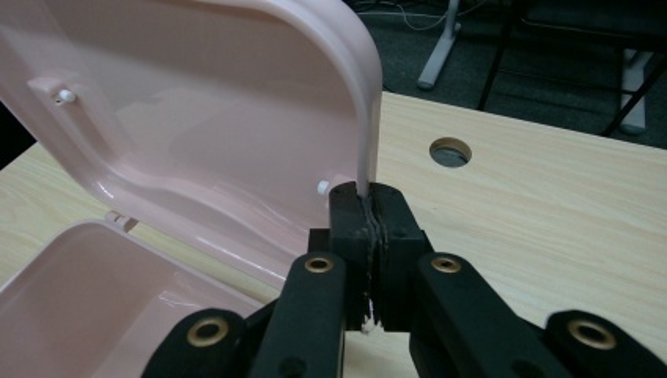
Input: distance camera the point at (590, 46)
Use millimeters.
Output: ~1501 millimeters
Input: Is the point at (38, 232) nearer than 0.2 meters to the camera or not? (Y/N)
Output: N
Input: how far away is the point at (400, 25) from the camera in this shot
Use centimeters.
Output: ~173.8 centimeters
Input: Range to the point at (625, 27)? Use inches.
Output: ~35.5 inches
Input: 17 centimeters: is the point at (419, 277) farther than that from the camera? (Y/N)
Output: N
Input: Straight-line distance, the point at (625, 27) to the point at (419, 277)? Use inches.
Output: ~47.7 inches
